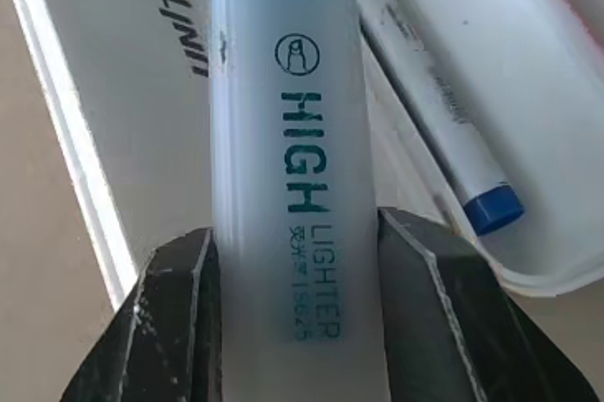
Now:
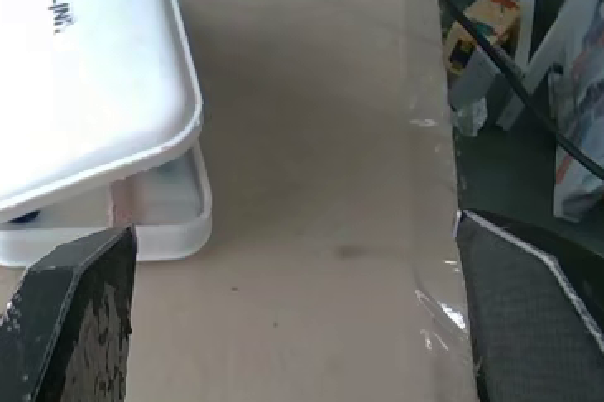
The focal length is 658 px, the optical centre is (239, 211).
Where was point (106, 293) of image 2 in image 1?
on the gripper
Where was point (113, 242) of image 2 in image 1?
on the gripper
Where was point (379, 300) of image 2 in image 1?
out of view
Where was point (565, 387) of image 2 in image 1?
on the gripper
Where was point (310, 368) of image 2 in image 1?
out of view
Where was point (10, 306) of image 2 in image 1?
on the gripper
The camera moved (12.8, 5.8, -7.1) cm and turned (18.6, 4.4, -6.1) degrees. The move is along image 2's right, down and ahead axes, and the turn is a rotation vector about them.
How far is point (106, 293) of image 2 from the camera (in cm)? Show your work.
Match in image 1: it moves with the camera, so can't triangulate
Estimated depth ≈ 8.3 cm
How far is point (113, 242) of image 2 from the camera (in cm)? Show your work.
Match in image 1: it moves with the camera, so can't triangulate
Estimated depth ≈ 9.1 cm
